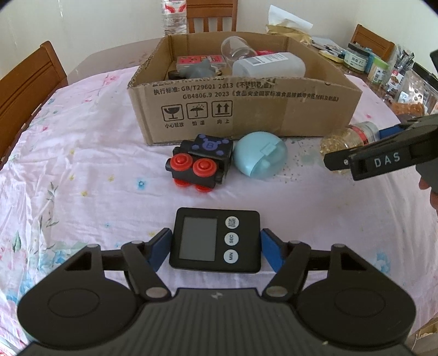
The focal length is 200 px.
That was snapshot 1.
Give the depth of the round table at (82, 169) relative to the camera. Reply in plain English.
Somewhere near 197 mm.
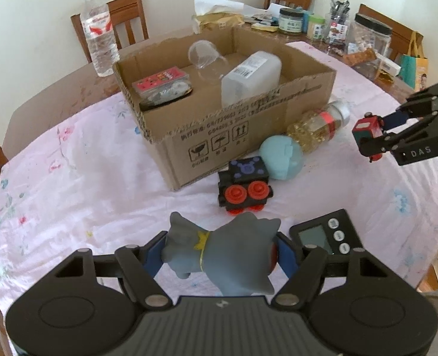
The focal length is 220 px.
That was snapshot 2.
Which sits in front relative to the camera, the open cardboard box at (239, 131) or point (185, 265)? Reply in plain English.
Point (185, 265) is in front.
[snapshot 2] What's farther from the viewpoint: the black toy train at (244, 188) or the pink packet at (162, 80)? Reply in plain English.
The pink packet is the more distant one.
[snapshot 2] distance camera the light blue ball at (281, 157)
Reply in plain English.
The camera is 227 mm from the light blue ball at (281, 157).
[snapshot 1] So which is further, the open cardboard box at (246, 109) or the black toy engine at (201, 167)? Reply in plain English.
I'd go with the open cardboard box.
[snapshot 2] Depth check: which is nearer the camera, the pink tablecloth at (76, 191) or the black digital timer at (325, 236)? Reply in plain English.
Going with the black digital timer.
